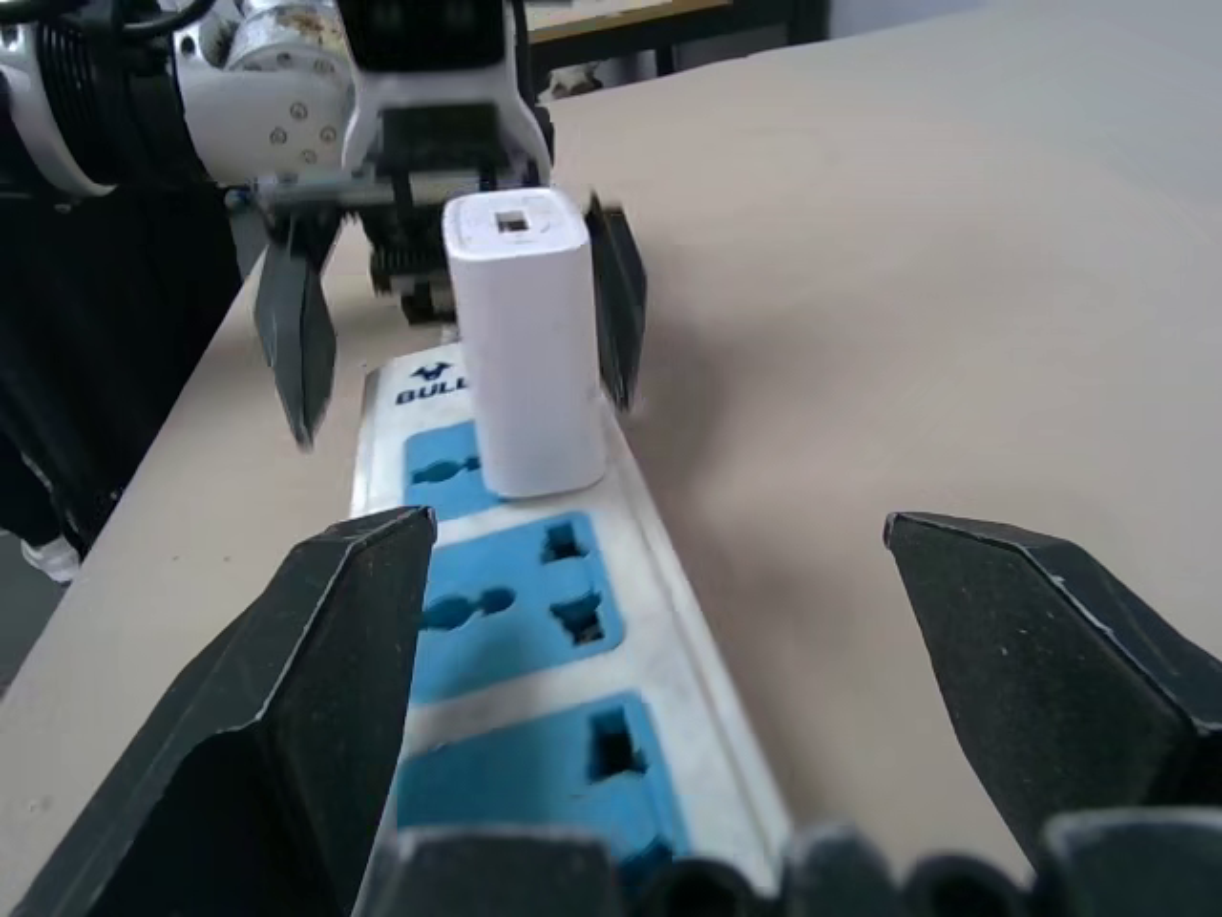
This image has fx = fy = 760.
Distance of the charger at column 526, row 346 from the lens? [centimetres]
~13.3 cm
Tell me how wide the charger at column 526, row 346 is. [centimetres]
~2.4 cm
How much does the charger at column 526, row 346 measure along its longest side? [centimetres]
~6.0 cm
